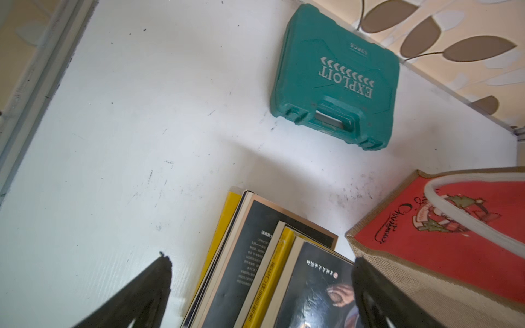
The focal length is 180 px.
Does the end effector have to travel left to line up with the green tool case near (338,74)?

no

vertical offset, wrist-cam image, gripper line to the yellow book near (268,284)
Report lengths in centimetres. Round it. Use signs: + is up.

-11

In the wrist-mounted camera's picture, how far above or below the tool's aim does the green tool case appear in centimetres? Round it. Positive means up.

+7

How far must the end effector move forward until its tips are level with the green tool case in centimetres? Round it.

30

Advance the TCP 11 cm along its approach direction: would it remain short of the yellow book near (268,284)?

no

